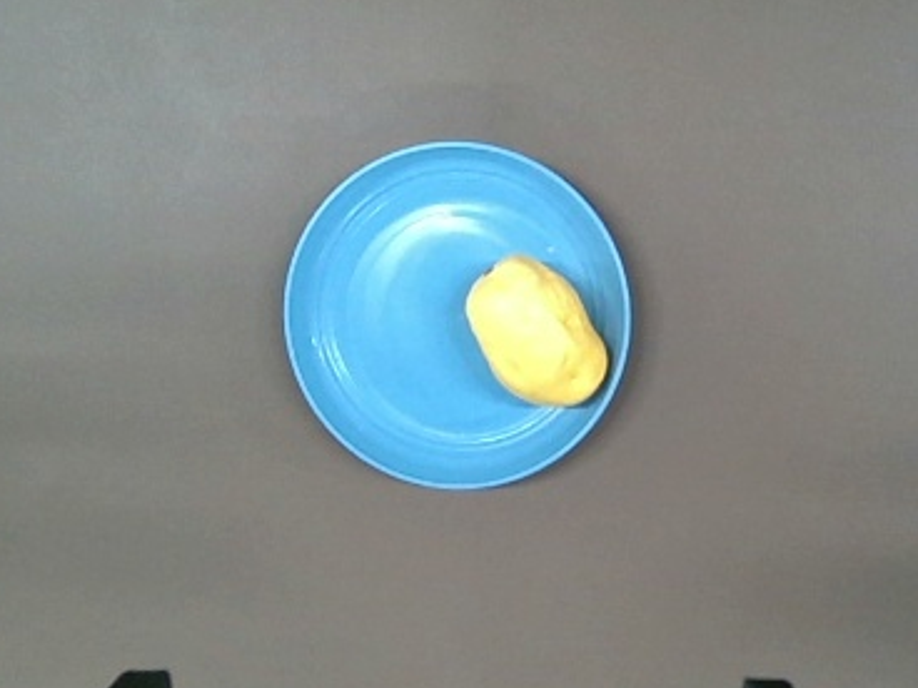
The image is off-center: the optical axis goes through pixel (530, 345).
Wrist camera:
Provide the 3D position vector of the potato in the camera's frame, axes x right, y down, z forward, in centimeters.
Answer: (0.5, -0.9, 52.1)
